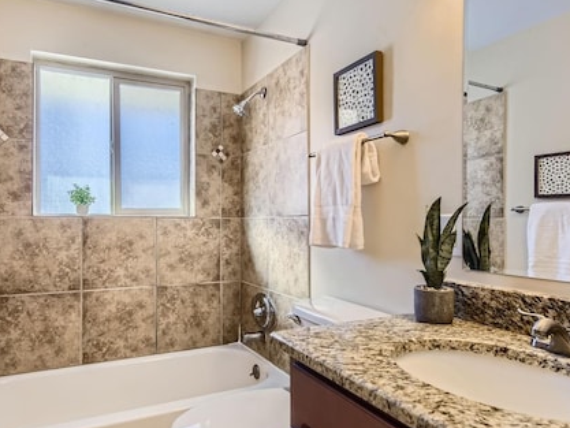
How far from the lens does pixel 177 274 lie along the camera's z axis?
2.48m

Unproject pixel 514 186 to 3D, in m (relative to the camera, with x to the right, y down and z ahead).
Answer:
(0.62, -0.08, 1.12)

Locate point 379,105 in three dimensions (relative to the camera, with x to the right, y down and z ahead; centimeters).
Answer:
(36, -42, 156)

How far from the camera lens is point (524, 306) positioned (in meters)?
1.06

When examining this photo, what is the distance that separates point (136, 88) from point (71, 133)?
1.67ft

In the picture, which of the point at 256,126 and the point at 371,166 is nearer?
the point at 371,166

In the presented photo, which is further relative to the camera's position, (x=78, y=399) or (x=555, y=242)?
(x=78, y=399)

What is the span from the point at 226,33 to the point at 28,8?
1.16m

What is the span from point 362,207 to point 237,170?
125 centimetres

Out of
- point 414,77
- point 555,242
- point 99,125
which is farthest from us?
point 99,125

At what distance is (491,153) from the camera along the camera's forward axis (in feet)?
3.85

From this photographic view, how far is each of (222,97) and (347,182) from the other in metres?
1.45

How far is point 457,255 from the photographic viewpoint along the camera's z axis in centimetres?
127

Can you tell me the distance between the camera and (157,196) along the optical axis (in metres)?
2.59

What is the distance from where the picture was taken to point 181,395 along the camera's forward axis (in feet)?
7.86

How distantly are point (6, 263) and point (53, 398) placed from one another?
79 centimetres

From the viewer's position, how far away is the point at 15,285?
6.77ft

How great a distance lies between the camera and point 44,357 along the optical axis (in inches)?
84.1

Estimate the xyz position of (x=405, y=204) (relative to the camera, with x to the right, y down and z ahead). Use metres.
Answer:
(0.43, -0.04, 1.47)

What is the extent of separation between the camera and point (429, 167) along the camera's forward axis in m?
1.38

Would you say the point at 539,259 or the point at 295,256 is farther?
the point at 295,256

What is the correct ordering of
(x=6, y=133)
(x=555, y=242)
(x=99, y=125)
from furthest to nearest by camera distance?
(x=99, y=125) > (x=6, y=133) > (x=555, y=242)

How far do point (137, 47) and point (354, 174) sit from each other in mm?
1726
